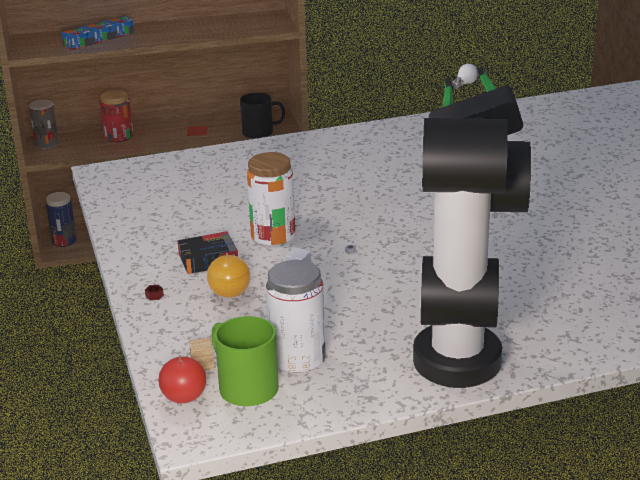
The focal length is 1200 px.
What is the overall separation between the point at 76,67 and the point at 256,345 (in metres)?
1.788

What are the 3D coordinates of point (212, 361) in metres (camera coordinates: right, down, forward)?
(-0.156, 0.176, 1.739)

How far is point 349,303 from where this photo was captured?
1891 millimetres

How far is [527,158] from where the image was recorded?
157.1 centimetres

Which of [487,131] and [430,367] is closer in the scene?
[487,131]

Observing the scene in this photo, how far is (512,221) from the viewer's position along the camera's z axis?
210.8 cm

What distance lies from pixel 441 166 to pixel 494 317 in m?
0.255

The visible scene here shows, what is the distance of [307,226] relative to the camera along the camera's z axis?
2113 millimetres

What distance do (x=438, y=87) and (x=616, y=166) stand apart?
215.5 centimetres

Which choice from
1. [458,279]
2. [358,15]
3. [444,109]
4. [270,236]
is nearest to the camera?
[458,279]

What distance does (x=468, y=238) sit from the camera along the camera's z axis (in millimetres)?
1582

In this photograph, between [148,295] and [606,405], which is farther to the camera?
[606,405]

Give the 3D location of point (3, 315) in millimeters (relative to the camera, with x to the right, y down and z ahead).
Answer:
(-826, 197, 3134)

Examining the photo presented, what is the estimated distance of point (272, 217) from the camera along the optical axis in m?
2.022

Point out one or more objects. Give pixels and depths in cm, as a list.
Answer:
- box (204, 250): 199.1 cm
- bulb (465, 75): 182.9 cm

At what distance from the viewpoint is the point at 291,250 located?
197.8cm

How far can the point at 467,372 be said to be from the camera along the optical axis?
167.3 centimetres

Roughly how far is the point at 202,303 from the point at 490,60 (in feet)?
9.668
